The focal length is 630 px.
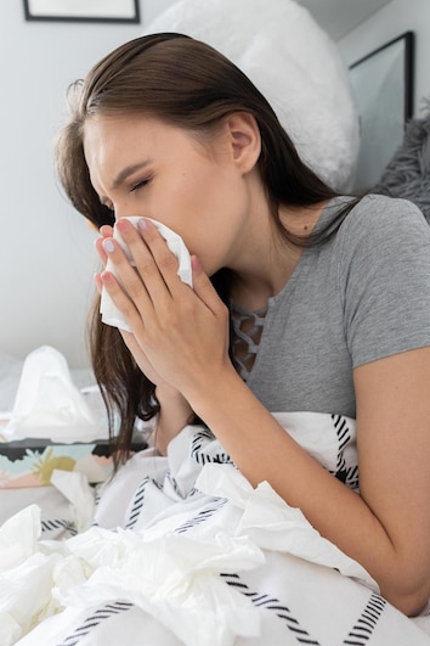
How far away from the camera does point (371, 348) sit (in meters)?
0.66

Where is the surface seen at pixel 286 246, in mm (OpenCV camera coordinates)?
(95, -103, 841)

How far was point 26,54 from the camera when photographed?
72.2 inches

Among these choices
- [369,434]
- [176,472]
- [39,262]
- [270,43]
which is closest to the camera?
[369,434]

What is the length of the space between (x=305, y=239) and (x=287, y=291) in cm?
7

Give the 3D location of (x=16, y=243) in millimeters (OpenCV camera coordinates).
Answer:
(-612, -243, 1928)

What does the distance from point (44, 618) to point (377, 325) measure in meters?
0.43

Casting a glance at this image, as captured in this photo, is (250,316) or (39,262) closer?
(250,316)

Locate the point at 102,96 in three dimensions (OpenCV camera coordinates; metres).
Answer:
(-0.13, -0.27, 0.74)

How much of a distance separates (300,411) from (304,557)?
0.79 ft

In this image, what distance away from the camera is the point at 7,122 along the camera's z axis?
1858mm

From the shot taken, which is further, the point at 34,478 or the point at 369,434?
the point at 34,478

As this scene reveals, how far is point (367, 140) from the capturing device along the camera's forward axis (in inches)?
58.7

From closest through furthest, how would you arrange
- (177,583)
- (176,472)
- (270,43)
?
(177,583) → (176,472) → (270,43)

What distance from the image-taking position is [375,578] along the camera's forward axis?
2.03ft

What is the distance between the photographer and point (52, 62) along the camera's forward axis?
185 centimetres

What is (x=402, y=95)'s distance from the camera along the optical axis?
1297mm

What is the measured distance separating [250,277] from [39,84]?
128 cm

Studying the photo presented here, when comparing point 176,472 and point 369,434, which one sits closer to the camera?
point 369,434

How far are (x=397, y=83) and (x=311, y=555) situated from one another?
3.54ft

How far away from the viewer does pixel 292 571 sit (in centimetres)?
54

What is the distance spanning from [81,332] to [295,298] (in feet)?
4.35

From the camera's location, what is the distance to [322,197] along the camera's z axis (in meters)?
0.88
